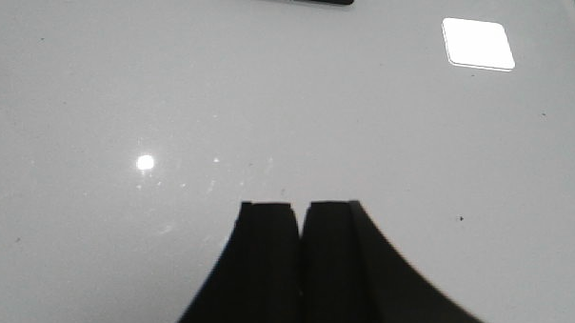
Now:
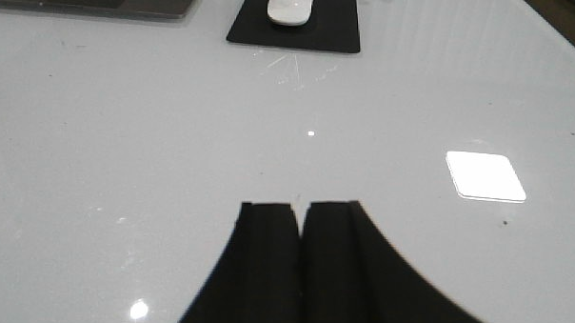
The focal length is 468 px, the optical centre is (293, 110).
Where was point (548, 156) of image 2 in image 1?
[518, 138]
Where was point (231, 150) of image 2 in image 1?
[224, 133]
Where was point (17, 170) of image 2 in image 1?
[28, 160]
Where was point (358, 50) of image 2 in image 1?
[351, 1]
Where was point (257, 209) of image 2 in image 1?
on the gripper
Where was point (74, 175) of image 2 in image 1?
[81, 166]
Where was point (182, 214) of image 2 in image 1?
[182, 209]
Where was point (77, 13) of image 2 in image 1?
out of view
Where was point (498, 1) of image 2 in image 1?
out of view
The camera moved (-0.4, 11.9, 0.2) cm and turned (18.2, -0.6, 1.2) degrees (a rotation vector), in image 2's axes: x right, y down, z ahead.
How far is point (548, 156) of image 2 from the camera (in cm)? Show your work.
Same point in image 1: (518, 138)
Lens distortion: small
Corrected for the turn = (518, 138) rotated by (-18.2, 0.6, -1.2) degrees = (543, 291)
Shift in y = 291 − 156 = 135 px
Pixels from centre = 291 − 110 = 181 px
Depth = (focal length × move down − pixels from centre × move ahead) ÷ shift = (468 × 11.9 − 181 × 0.2) ÷ 135 = (5569.2 − 36.2) ÷ 135 = 5533 ÷ 135 = 41.0 cm
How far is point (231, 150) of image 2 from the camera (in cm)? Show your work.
Same point in image 1: (224, 133)
Lens distortion: small
Corrected for the turn = (224, 133) rotated by (-18.2, 0.6, -1.2) degrees = (227, 291)
Shift in y = 291 − 150 = 141 px
Pixels from centre = 291 − 110 = 181 px
Depth = (focal length × move down − pixels from centre × move ahead) ÷ shift = (468 × 11.9 − 181 × 0.2) ÷ 141 = (5569.2 − 36.2) ÷ 141 = 5533 ÷ 141 = 39.2 cm
